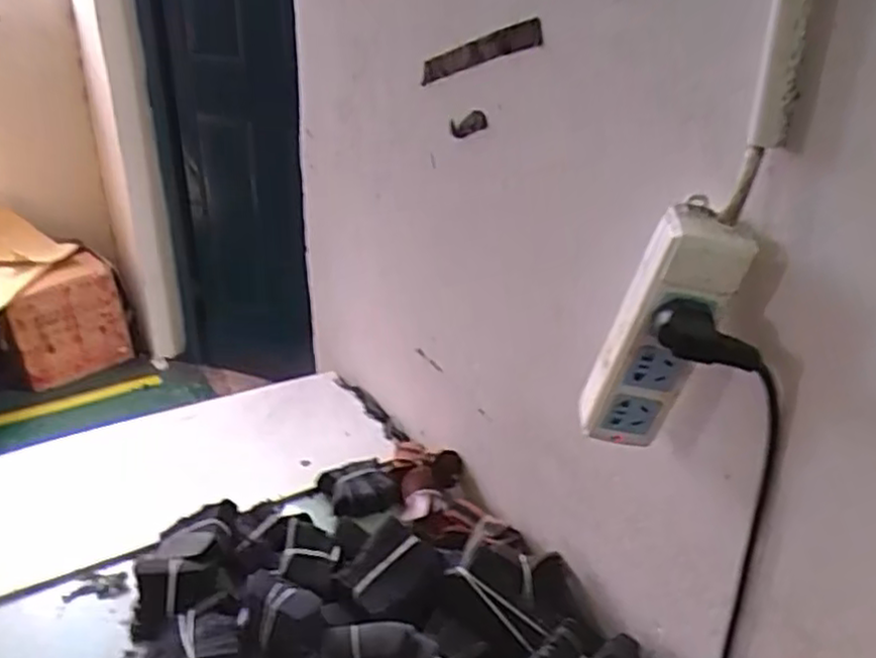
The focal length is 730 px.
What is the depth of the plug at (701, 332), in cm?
43.2
